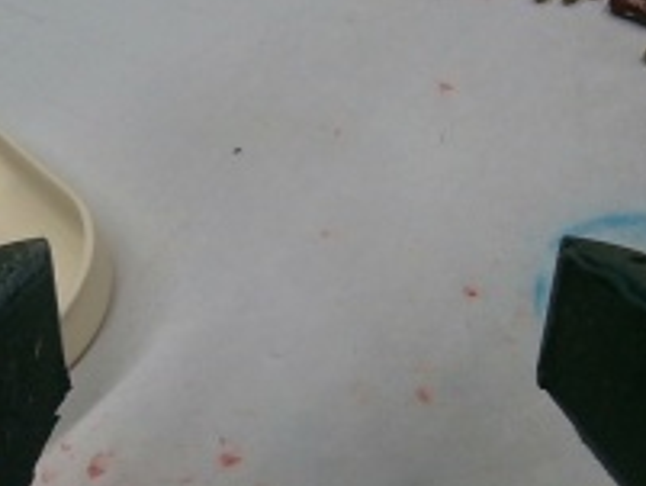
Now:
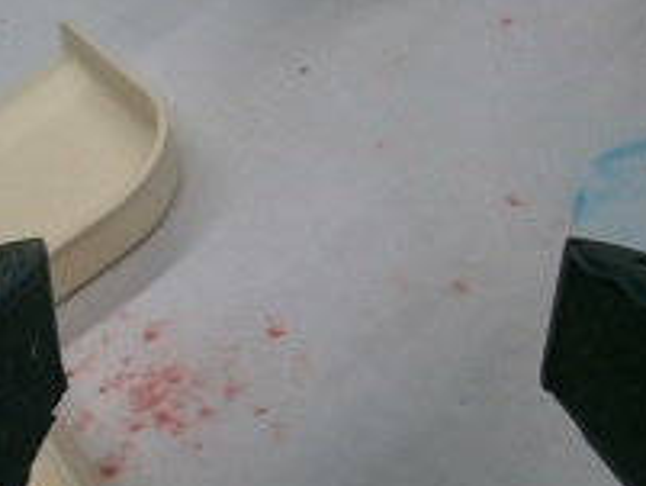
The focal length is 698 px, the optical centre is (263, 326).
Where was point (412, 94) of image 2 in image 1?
[355, 174]
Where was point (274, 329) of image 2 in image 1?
[229, 456]
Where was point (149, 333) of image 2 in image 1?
[93, 467]
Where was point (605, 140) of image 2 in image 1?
[560, 217]
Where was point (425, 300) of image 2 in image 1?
[388, 413]
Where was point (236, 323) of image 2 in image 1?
[187, 450]
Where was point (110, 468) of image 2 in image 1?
out of view
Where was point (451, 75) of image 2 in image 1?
[393, 151]
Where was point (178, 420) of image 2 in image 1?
out of view
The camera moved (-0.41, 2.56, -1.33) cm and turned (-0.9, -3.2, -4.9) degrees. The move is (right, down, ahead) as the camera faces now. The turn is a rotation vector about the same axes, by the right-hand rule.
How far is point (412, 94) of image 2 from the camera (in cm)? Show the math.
Same point in image 1: (355, 174)
Lens distortion: small
Corrected for the turn = (355, 174) rotated by (0.9, 3.2, 4.9) degrees = (409, 171)
Parallax in y = 171 - 94 = 77 px
Pixels from centre = 171 - 326 = -155 px
Depth = (focal length × move down - pixels from centre × move ahead) / parallax = (698 × 2.56 - (-155) × (-1.33)) / 77 = (1786.88 - 206.15) / 77 = 1580.73 / 77 = 20.5 cm
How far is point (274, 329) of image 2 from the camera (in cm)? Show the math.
Same point in image 1: (229, 456)
Lens distortion: small
Corrected for the turn = (229, 456) rotated by (0.9, 3.2, 4.9) degrees = (258, 443)
Parallax in y = 443 - 329 = 114 px
Pixels from centre = 443 - 326 = 117 px
Depth = (focal length × move down - pixels from centre × move ahead) / parallax = (698 × 2.56 - 117 × (-1.33)) / 114 = (1786.88 - (-155.61)) / 114 = 1942.49 / 114 = 17.0 cm
